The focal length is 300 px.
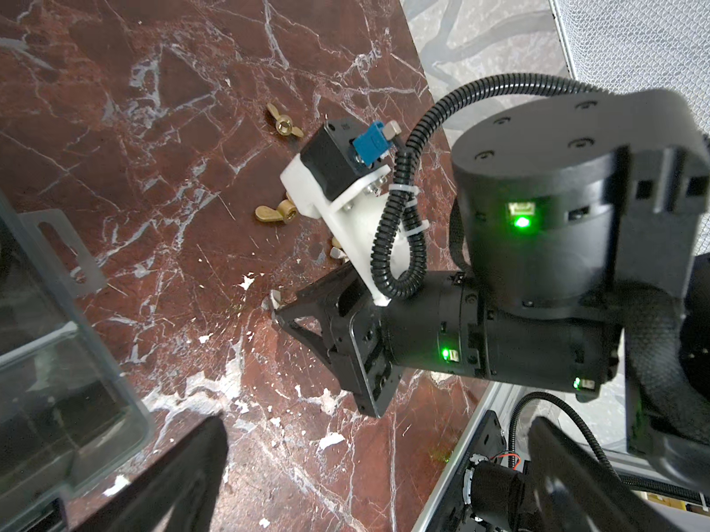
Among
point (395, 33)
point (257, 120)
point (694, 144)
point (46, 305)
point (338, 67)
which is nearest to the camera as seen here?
point (694, 144)

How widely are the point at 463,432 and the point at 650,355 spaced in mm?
380

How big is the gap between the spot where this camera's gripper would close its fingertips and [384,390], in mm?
83

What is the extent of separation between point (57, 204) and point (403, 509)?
15.34 inches

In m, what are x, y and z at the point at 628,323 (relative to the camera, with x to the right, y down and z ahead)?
(0.092, 0.018, 0.093)

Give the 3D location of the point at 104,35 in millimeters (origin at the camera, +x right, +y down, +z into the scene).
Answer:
(-172, -150, 223)

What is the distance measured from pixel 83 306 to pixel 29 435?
0.216ft

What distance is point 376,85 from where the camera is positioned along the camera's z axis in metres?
0.400

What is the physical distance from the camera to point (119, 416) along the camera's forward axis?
0.651 feet

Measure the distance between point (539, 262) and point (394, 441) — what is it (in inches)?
11.91

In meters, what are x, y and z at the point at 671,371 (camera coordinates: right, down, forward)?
(0.103, 0.032, 0.088)

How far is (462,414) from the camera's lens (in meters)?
0.416

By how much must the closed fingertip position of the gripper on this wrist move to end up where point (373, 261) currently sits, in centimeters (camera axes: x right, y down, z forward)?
(0.3, -5.2, 5.8)

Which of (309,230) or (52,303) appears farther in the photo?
(309,230)

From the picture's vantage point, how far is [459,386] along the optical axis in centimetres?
42.3

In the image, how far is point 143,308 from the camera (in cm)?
21.4

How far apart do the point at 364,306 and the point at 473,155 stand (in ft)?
0.294

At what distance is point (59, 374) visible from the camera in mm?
186

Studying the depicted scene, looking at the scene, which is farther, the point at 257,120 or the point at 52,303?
the point at 257,120

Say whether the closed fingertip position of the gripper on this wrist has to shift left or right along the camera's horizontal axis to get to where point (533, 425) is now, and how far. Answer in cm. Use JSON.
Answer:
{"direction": "right", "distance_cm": 4.8}

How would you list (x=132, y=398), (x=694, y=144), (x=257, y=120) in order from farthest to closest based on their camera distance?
(x=257, y=120) → (x=132, y=398) → (x=694, y=144)

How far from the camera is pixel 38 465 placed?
0.579ft

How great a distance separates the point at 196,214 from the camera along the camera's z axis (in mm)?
242

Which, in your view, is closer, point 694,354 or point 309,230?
point 694,354

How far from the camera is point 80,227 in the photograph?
0.660 ft

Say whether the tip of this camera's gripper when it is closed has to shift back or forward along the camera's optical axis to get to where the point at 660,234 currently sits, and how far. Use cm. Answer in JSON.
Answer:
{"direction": "back", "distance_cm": 1.7}

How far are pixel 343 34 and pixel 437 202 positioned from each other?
0.241 meters
